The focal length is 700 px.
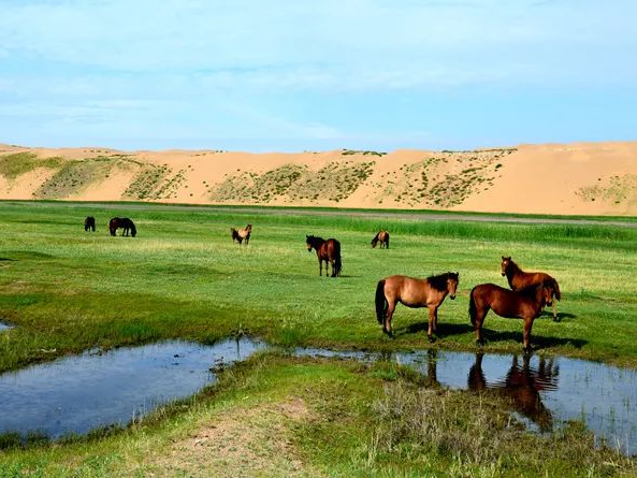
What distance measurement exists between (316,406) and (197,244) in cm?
3300

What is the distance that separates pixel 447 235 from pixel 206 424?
50.5 m

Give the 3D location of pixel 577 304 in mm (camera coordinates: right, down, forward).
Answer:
(9300, 2361, 25845)

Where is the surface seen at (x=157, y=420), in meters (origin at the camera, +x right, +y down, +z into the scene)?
(-2.97, 3.35, 12.77)

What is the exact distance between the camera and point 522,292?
745 inches

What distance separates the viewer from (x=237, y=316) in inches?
877

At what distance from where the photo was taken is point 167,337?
2024 centimetres

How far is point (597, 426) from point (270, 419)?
6.01 m

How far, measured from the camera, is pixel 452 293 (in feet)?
62.6

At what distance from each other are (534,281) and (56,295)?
16464 mm

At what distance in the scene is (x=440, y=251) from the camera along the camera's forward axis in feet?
148

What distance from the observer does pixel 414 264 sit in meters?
36.4

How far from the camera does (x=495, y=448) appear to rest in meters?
11.3

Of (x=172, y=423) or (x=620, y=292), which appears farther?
(x=620, y=292)

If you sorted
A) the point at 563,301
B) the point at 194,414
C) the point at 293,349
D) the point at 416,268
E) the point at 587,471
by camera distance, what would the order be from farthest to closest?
the point at 416,268 → the point at 563,301 → the point at 293,349 → the point at 194,414 → the point at 587,471

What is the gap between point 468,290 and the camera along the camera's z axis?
27.9 meters

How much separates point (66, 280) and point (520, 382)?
1904 cm

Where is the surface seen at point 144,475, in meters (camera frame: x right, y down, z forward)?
(-2.38, 3.24, 9.48)

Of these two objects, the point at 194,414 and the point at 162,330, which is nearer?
the point at 194,414

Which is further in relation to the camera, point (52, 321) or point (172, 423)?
point (52, 321)

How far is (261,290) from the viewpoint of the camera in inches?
1056

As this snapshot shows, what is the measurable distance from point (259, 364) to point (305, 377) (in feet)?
6.58

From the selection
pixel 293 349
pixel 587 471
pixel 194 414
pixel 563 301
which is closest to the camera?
pixel 587 471
